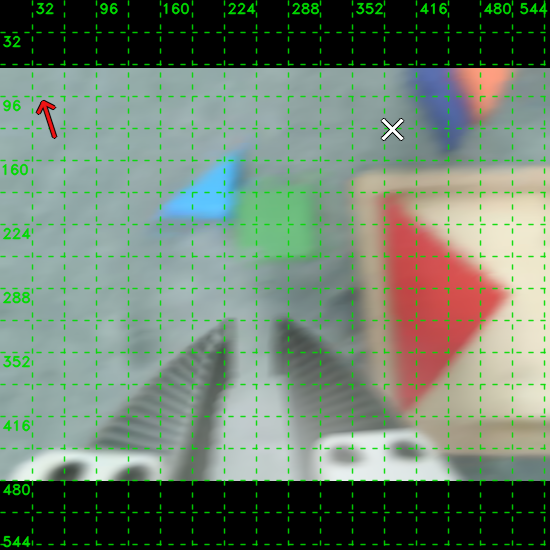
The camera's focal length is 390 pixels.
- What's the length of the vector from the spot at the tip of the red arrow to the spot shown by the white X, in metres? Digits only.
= 0.150
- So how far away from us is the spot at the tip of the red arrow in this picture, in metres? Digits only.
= 0.171
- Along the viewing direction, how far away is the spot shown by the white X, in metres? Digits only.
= 0.162
